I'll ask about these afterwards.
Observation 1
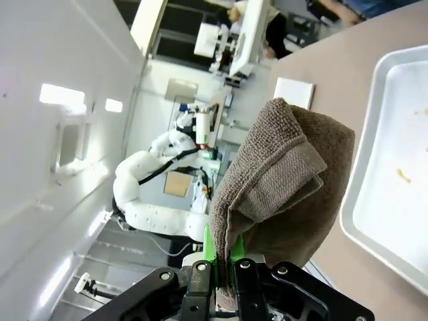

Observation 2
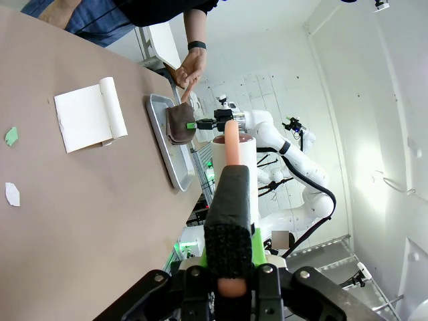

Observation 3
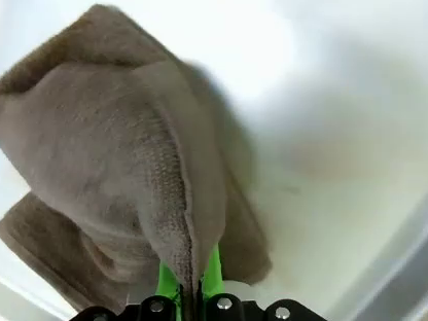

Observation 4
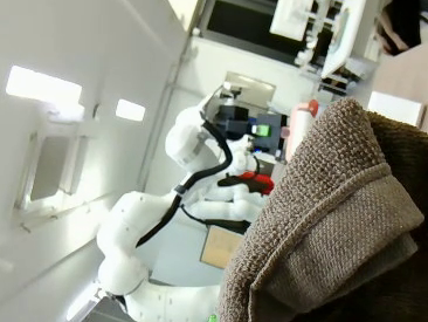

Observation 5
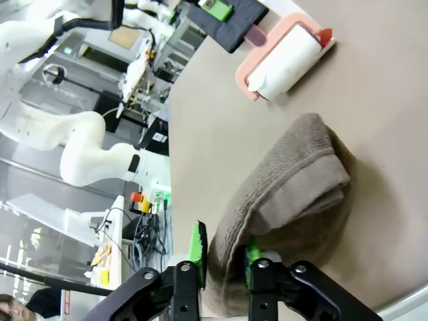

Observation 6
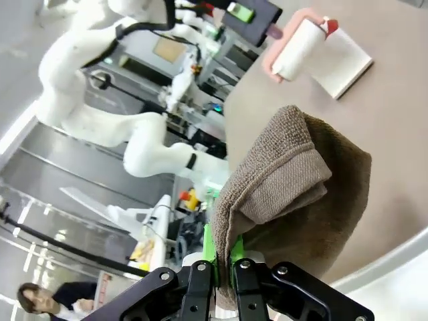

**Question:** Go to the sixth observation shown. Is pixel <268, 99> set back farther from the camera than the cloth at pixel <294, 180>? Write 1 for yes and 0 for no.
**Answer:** 1

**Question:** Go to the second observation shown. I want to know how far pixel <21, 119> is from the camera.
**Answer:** Approx. 27 cm

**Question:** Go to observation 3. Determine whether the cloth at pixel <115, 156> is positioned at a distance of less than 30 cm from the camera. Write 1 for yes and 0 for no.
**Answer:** 1

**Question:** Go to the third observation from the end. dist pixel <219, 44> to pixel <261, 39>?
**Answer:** Approx. 57 cm

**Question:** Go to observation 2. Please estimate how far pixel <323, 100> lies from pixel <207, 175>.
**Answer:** Approx. 253 cm

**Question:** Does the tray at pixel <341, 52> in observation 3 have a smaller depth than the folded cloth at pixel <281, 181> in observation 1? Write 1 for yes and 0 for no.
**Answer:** 0

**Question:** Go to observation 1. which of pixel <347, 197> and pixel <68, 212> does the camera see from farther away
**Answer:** Pixel <68, 212>

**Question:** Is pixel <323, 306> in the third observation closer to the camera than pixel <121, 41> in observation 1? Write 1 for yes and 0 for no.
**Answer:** 1

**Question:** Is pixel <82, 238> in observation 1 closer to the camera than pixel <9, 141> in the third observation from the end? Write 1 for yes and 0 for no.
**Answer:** 0

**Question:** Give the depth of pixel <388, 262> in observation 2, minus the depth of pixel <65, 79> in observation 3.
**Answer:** 242 cm

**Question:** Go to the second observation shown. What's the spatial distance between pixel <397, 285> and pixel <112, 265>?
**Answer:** Approx. 361 cm

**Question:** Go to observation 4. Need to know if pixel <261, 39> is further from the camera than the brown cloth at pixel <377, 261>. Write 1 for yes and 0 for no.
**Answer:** 1

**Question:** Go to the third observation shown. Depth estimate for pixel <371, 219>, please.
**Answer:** Approx. 17 cm

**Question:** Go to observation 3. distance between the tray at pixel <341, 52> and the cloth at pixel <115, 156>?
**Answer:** Approx. 10 cm

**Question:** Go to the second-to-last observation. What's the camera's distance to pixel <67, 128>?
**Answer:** Approx. 64 cm

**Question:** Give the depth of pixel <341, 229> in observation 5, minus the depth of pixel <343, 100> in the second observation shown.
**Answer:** -277 cm

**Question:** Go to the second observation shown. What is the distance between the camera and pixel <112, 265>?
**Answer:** Approx. 39 cm

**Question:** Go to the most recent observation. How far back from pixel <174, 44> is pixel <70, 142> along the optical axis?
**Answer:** Approx. 41 cm

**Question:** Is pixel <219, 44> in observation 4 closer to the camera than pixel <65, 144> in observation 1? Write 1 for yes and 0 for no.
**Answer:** 0

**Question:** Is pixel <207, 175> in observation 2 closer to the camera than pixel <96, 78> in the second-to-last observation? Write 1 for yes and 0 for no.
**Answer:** 1

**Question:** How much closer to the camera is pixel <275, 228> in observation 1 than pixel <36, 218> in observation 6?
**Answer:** 222 cm

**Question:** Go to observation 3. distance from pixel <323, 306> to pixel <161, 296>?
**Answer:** Approx. 13 cm

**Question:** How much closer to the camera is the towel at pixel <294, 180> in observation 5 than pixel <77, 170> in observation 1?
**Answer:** 297 cm

